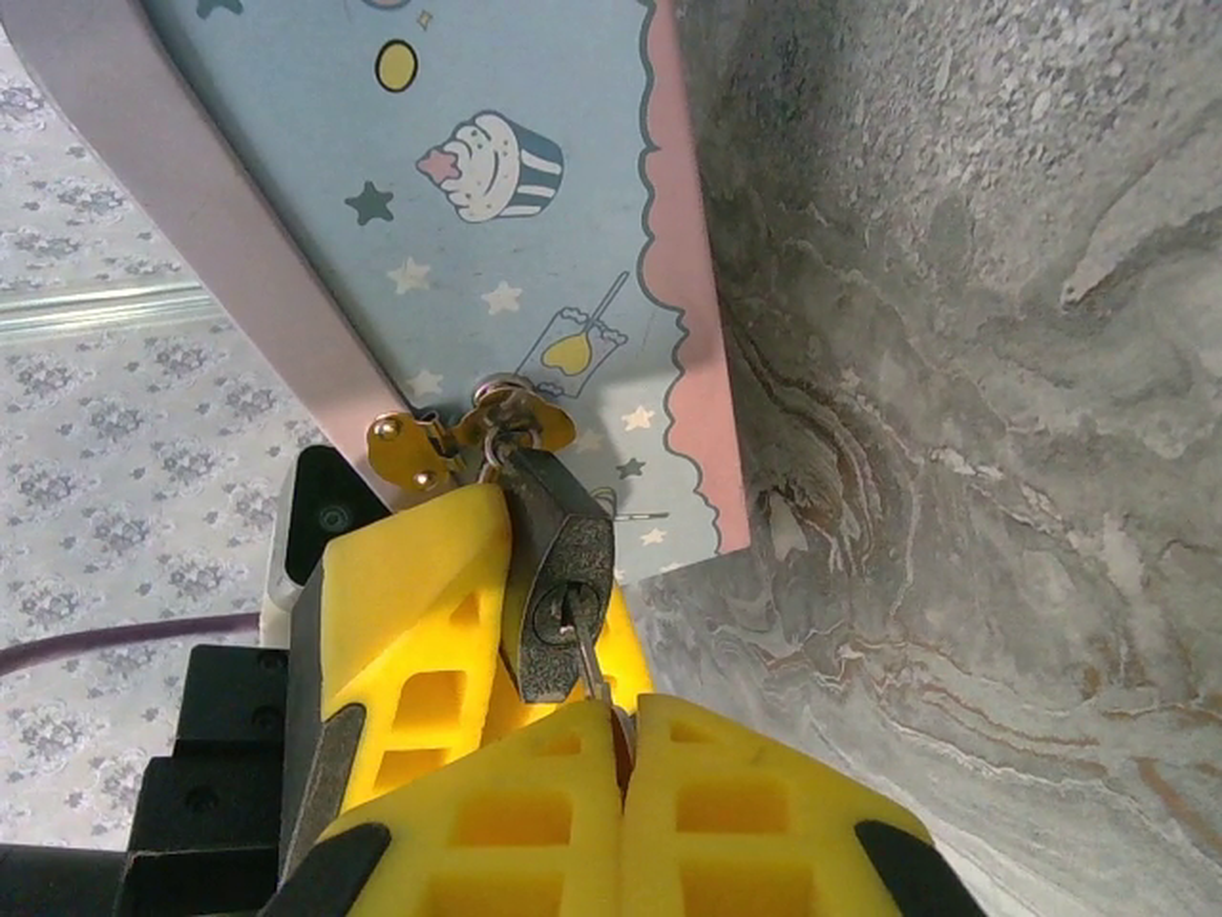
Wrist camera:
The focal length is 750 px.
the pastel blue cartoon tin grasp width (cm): 1.6
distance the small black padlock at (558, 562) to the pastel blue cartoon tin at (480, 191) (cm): 5.6
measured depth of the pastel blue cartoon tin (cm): 10.9
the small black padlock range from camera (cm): 11.2
